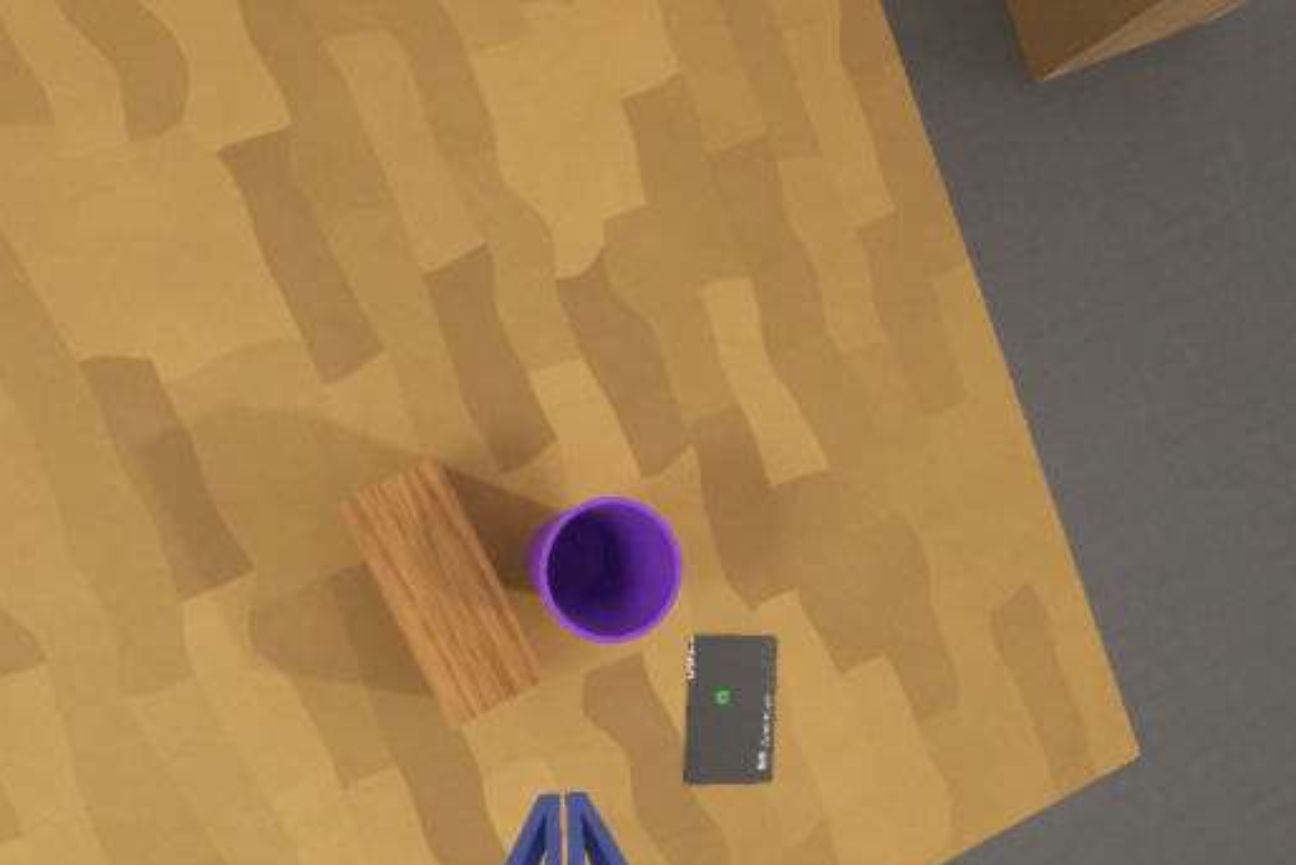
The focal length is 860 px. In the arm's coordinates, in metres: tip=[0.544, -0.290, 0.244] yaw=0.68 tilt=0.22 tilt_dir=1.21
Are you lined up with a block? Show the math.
Block: at (442, 591)
Spot straight below the gripper: (447, 611)
Gap right in the picture: about -0.002 m
Gap up in the picture: about 0.010 m
Picture right, in the arm's axes = (cos(yaw), sin(yaw)) = (cos(0.68), sin(0.68)) = (0.778, 0.629)
Picture up, in the arm's axes = (-sin(yaw), cos(yaw)) = (-0.629, 0.778)
Move = gap right * picture right + gap up * picture up = -0.002 * (0.778, 0.629) + 0.010 * (-0.629, 0.778) = (-0.008, 0.007) m
New position = tip + move = (0.544, -0.290) + (-0.008, 0.007) = (0.536, -0.283) m
Distance to move = sqrt((-0.008)^2 + 0.007^2) = 0.011 m
Lined up (within 0.02 m)? 0.011 < 0.02, so yes
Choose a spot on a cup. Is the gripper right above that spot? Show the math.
Cup: at (606, 568)
Spot straight below the gripper: (447, 611)
Gap right in the picture: about 0.089 m
Gap up in the picture: about 0.012 m
Picture right, in the arm's axes = (cos(yaw), sin(yaw)) = (cos(0.68), sin(0.68)) = (0.778, 0.629)
Picture up, in the arm's axes = (-sin(yaw), cos(yaw)) = (-0.629, 0.778)
Move = gap right * picture right + gap up * picture up = 0.089 * (0.778, 0.629) + 0.012 * (-0.629, 0.778) = (0.062, 0.065) m
New position = tip + move = (0.544, -0.290) + (0.062, 0.065) = (0.606, -0.225) m
Distance to move = sqrt(0.062^2 + 0.065^2) = 0.090 m
Lined up (within 0.02 m)? 0.090 >= 0.02, so no
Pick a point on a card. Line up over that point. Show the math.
Card: at (729, 709)
Spot straight below the gripper: (447, 611)
Gap right in the picture: about 0.163 m
Gap up in the picture: about -0.074 m
Picture right, in the arm's axes = (cos(yaw), sin(yaw)) = (cos(0.68), sin(0.68)) = (0.778, 0.629)
Picture up, in the arm's axes = (-sin(yaw), cos(yaw)) = (-0.629, 0.778)
Move = gap right * picture right + gap up * picture up = 0.163 * (0.778, 0.629) + (-0.074) * (-0.629, 0.778) = (0.173, 0.045) m
New position = tip + move = (0.544, -0.290) + (0.173, 0.045) = (0.717, -0.245) m
Distance to move = sqrt(0.173^2 + 0.045^2) = 0.179 m
Lined up before moving (within 0.02 m)? 0.179 >= 0.02, so no
